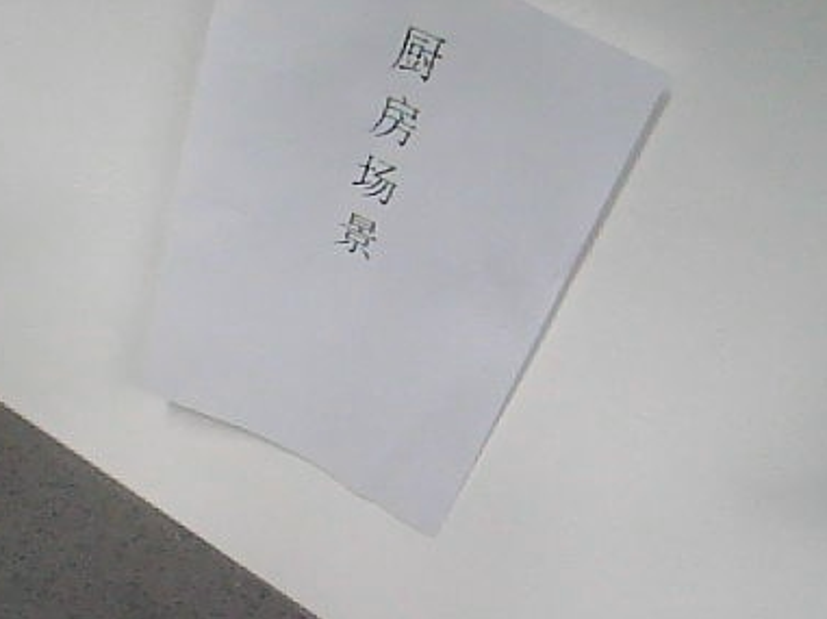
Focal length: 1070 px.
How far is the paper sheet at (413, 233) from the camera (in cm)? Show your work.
True size ≈ 21.3 cm
Edges: (191, 119), (554, 305)
Size in the image = √((554 - 191)² + (305 - 119)²) = 408 px
Distance from the camera = focal length · true size / size in the image = 1070 · 21.3 / 408 = 55.9 cm
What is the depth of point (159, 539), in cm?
74.4
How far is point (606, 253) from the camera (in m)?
0.505
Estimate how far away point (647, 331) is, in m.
0.510
